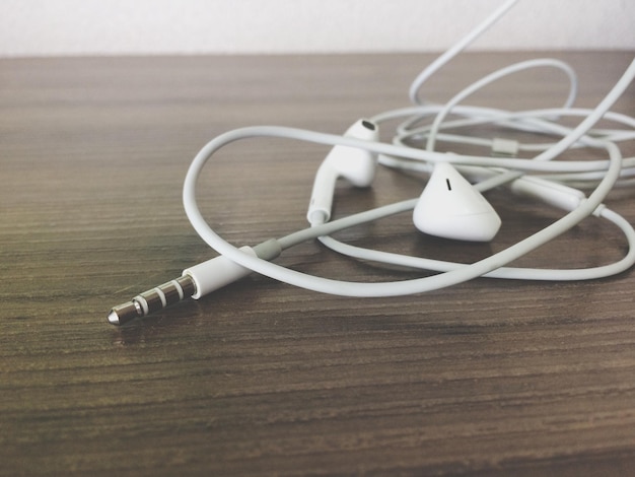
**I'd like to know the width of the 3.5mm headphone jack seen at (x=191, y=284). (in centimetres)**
Somewhere near 0.5 centimetres.

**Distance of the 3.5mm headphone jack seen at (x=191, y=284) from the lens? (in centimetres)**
16.1 centimetres.

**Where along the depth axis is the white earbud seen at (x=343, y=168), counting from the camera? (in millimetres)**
Somewhere near 201 millimetres.

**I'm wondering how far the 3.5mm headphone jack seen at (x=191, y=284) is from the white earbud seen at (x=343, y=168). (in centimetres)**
Roughly 5.4 centimetres.

